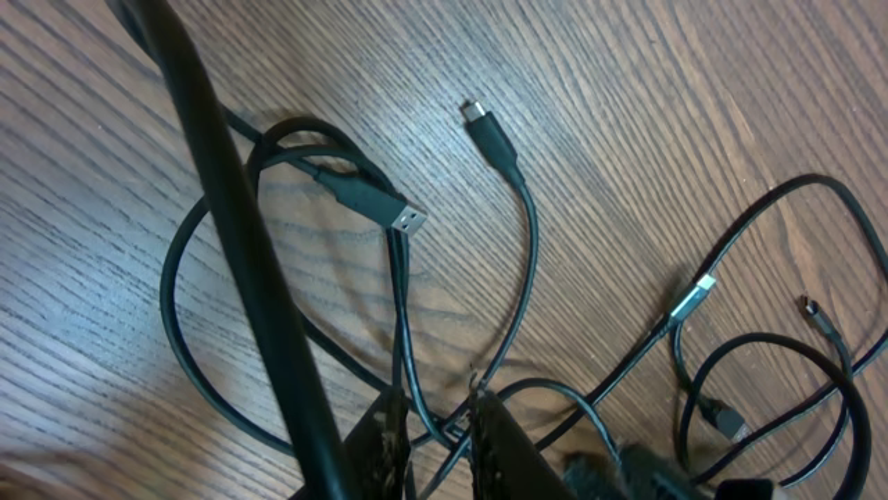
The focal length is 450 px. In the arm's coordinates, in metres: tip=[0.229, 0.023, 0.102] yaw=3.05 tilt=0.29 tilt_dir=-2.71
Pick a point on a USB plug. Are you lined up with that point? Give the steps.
USB plug: at (403, 220)
Going straight down, the gripper lands at: (380, 250)
Gap right in the picture ≈ 0.010 m
Gap up in the picture ≈ 0.014 m
Picture right, in the arm's axes = (cos(yaw), sin(yaw)) = (cos(3.05), sin(3.05)) = (-0.996, 0.091)
Picture up, in the arm's axes = (-sin(yaw), cos(yaw)) = (-0.091, -0.996)
Move = gap right × picture right + gap up × picture up = 0.010 × (-0.996, 0.091) + 0.014 × (-0.091, -0.996) = (-0.011, -0.013) m
New position = tip + move = (0.229, 0.023) + (-0.011, -0.013) = (0.218, 0.010) m
Distance to move = √((-0.011)² + (-0.013)²) = 0.017 m
Lined up (within 0.02 m)? 0.017 < 0.02, so yes
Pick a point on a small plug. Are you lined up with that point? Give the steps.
Small plug: at (477, 114)
Going straight down, the gripper lands at: (380, 250)
Gap right in the picture ≈ 0.042 m
Gap up in the picture ≈ 0.058 m
Picture right, in the arm's axes = (cos(yaw), sin(yaw)) = (cos(3.05), sin(3.05)) = (-0.996, 0.091)
Picture up, in the arm's axes = (-sin(yaw), cos(yaw)) = (-0.091, -0.996)
Move = gap right × picture right + gap up × picture up = 0.042 × (-0.996, 0.091) + 0.058 × (-0.091, -0.996) = (-0.047, -0.054) m
New position = tip + move = (0.229, 0.023) + (-0.047, -0.054) = (0.182, -0.031) m
Distance to move = √((-0.047)² + (-0.054)²) = 0.072 m
Lined up (within 0.02 m)? 0.072 ≥ 0.02, so no
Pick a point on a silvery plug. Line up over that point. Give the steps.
Silvery plug: at (694, 295)
Going straight down, the gripper lands at: (380, 250)
Gap right in the picture ≈ 0.172 m
Gap up in the picture ≈ -0.037 m
Picture right, in the arm's axes = (cos(yaw), sin(yaw)) = (cos(3.05), sin(3.05)) = (-0.996, 0.091)
Picture up, in the arm's axes = (-sin(yaw), cos(yaw)) = (-0.091, -0.996)
Move = gap right × picture right + gap up × picture up = 0.172 × (-0.996, 0.091) + (-0.037) × (-0.091, -0.996) = (-0.168, 0.053) m
New position = tip + move = (0.229, 0.023) + (-0.168, 0.053) = (0.061, 0.076) m
Distance to move = √((-0.168)² + 0.053²) = 0.176 m
Lined up to begin with (within 0.02 m)? 0.176 ≥ 0.02, so no
